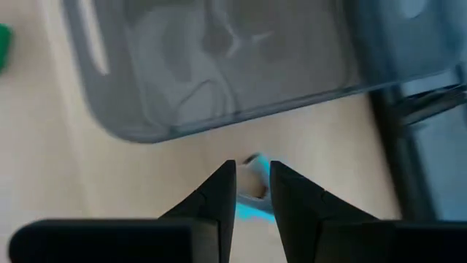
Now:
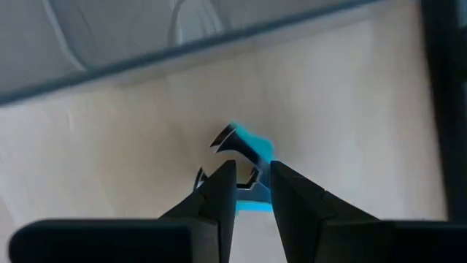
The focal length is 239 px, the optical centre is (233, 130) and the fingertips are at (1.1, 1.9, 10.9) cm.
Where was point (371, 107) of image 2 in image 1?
[339, 157]
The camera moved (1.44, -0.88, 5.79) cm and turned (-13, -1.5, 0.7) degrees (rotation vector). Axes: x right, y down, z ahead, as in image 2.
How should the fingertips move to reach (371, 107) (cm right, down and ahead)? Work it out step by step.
Match in image 1: (339, 157)
Lens distortion: small
With the camera's turn undone = (339, 157) rotated by (13, 1.5, -0.7) degrees = (347, 101)
Shift in x = 347 - 371 = -24 px
Pixels from centre = 347 - 233 = 114 px
Depth = (focal length · move right - pixels from centre · move ahead) / shift = (239 · 1.44 - 114 · 5.79) / (-24) = (344.16 - 660.06) / (-24) = -315.9 / (-24) = 13.2 cm
Right of the camera = (x - centre x) · depth / focal length = (371 - 233) · 13.2 / 239 = 7.6 cm
Down from the camera = (y - centre y) · depth / focal length = (107 - 130) · 13.2 / 239 = -1.3 cm
From the fingertips = (right, down, depth) - fingertips = (7.6, -1.3, 13.2) - (1.1, 1.9, 10.9) = (6.5, -3.2, 2.3) cm
Between the fingers? no
